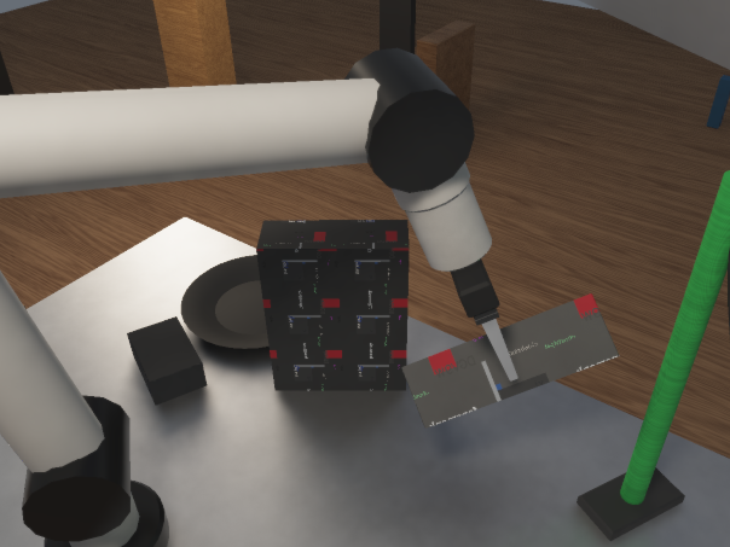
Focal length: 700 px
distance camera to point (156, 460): 80.1 cm
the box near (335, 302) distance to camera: 79.7 cm
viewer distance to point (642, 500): 72.5 cm
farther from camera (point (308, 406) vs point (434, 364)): Point (308, 406)
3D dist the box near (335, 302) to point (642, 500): 38.6 cm
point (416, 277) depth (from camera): 236.4 cm
